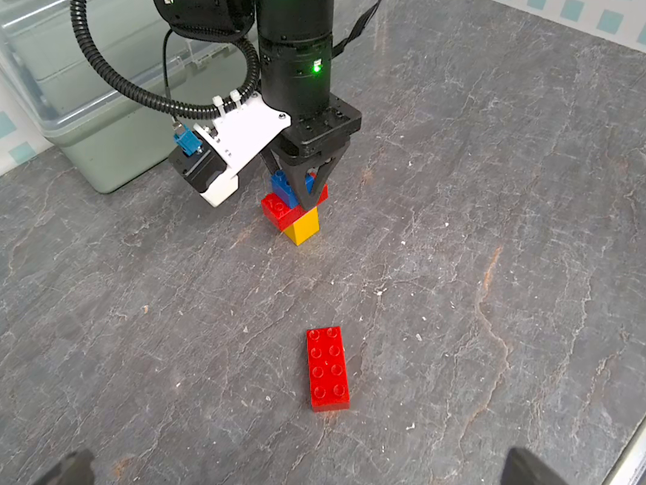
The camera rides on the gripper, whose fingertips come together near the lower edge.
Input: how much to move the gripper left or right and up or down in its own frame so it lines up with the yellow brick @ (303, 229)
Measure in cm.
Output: right by 1.1 centimeters and down by 9.1 centimeters
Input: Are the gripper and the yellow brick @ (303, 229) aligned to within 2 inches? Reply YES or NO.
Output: NO
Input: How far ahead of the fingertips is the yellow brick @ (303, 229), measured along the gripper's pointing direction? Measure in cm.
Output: 33.1 centimeters
